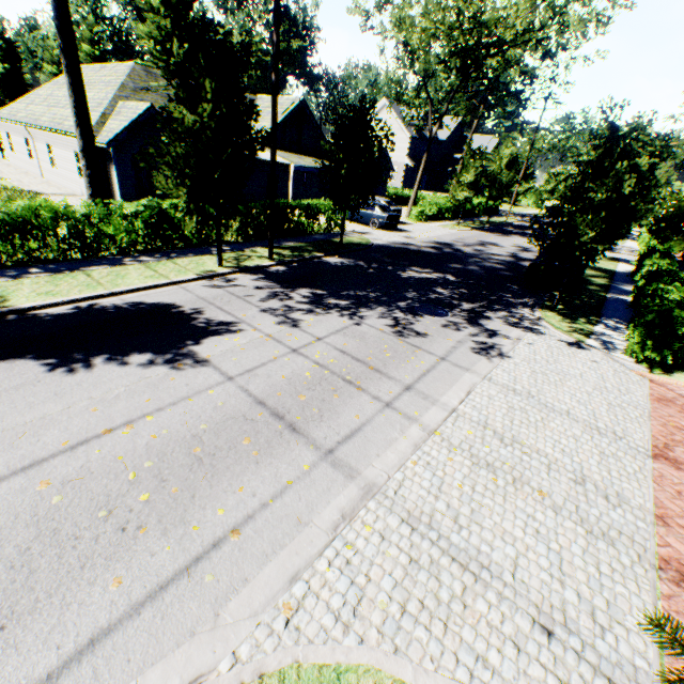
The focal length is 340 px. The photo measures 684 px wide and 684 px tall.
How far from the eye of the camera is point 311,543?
421 cm

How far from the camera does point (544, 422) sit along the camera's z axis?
22.5 feet

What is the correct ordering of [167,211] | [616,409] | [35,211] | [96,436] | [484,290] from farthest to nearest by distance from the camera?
[484,290]
[167,211]
[35,211]
[616,409]
[96,436]

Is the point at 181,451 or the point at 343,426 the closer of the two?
the point at 181,451

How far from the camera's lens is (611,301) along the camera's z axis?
15.2 m

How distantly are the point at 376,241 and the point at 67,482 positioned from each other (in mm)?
18832

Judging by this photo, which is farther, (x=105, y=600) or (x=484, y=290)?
(x=484, y=290)

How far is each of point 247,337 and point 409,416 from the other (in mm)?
4411

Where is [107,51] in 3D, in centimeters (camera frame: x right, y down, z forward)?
(-3421, -4232, 4988)

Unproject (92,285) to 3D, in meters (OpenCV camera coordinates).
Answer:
(-7.12, -1.60, 9.76)

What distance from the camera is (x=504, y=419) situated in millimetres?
6797

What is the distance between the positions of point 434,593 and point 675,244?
2844 cm

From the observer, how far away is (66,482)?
452cm

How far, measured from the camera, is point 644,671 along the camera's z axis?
3512 mm

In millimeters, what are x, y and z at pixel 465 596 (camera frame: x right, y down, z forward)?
(1397, 2884, 3869)

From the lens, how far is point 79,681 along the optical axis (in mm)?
2932

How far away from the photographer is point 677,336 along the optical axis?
959 cm

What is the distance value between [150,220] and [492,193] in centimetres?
3193

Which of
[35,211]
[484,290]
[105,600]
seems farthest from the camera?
[484,290]

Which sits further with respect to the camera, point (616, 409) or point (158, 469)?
point (616, 409)

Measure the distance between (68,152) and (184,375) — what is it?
75.6 feet

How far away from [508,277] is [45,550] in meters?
18.4

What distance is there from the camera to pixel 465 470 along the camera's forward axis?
552 centimetres
